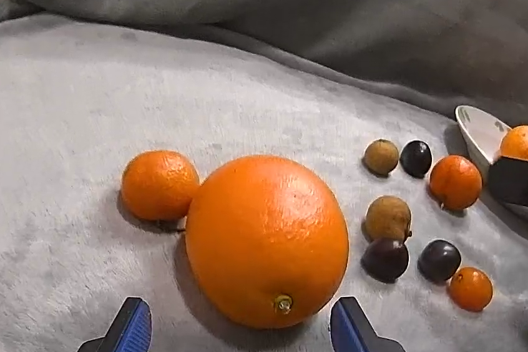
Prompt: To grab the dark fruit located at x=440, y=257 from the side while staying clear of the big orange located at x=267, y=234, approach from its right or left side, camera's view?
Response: right

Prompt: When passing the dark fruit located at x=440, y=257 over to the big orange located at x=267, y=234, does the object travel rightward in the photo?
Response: no

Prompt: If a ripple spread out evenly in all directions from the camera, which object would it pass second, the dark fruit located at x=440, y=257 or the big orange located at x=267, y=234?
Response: the dark fruit

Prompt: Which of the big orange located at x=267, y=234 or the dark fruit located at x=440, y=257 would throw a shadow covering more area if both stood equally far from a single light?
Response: the big orange

